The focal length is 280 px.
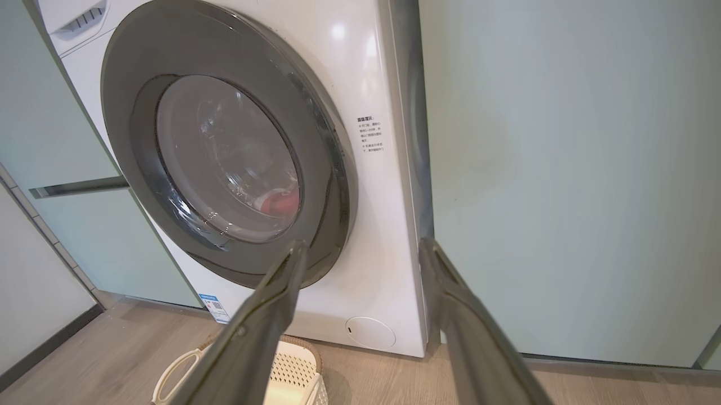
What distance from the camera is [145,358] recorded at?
0.781 m

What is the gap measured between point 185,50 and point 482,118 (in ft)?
1.345

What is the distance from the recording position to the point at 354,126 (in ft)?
1.201

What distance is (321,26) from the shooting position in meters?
0.318

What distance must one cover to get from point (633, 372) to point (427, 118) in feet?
2.122

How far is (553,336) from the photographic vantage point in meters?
0.459

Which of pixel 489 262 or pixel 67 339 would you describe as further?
pixel 67 339

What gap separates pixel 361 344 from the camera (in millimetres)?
615

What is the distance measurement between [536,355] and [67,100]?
41.18 inches

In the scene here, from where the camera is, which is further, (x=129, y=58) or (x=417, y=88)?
(x=129, y=58)

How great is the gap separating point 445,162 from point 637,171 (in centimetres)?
22.0

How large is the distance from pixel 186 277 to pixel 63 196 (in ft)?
1.425

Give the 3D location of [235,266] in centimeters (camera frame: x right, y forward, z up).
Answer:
(-25.0, 55.9, -13.1)

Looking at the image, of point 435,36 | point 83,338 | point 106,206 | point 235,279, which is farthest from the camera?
point 83,338

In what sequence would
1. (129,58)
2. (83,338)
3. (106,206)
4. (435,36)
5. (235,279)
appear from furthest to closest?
1. (83,338)
2. (106,206)
3. (235,279)
4. (129,58)
5. (435,36)

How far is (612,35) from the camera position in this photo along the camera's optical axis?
0.256 meters

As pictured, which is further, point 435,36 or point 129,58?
point 129,58

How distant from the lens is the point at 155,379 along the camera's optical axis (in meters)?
0.706

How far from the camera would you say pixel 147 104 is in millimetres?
446

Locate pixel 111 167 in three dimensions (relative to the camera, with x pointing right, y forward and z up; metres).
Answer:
(-0.535, 0.578, 0.078)

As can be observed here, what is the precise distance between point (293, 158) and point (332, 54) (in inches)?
6.17

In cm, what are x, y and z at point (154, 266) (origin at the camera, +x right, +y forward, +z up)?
(-56.1, 74.2, -17.4)

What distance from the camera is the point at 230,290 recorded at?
670 millimetres
